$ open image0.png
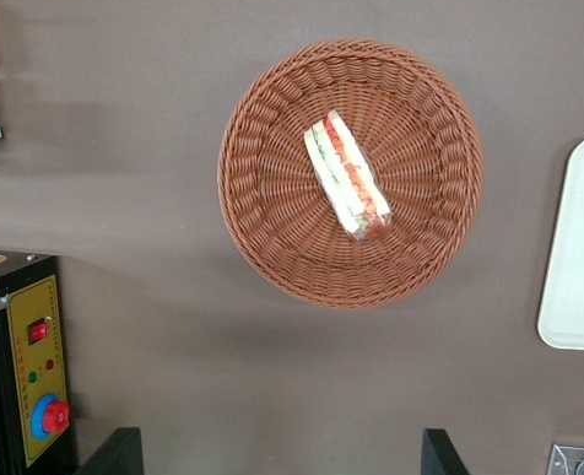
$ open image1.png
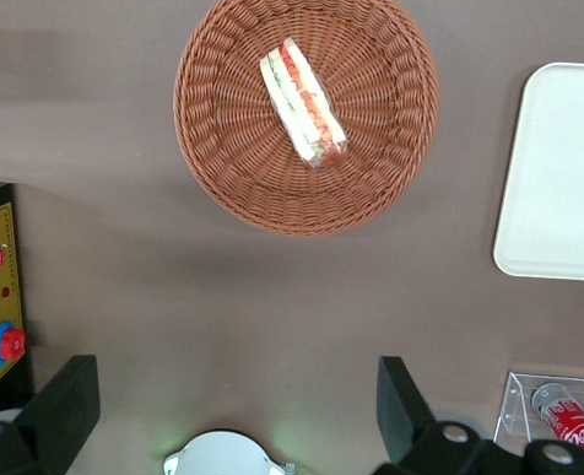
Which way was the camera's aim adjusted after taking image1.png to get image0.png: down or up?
up
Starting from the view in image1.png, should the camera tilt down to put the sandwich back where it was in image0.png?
no
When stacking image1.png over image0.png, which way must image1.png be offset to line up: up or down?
down
